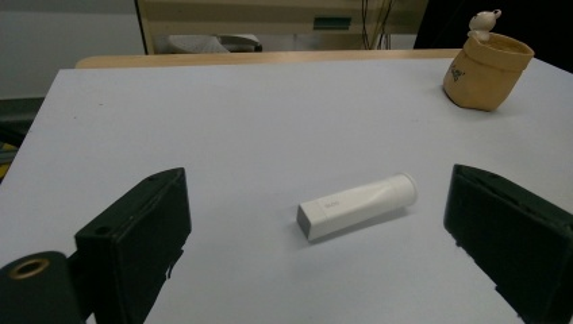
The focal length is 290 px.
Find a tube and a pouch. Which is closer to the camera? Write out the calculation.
Tube: pixel (356, 205), depth ≈ 20.1 cm
Pouch: pixel (488, 72), depth ≈ 34.0 cm
Compare the depths: 20.1 < 34.0
Closer: tube
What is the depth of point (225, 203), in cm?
21.5
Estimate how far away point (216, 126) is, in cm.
28.8
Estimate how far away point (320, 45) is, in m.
2.039
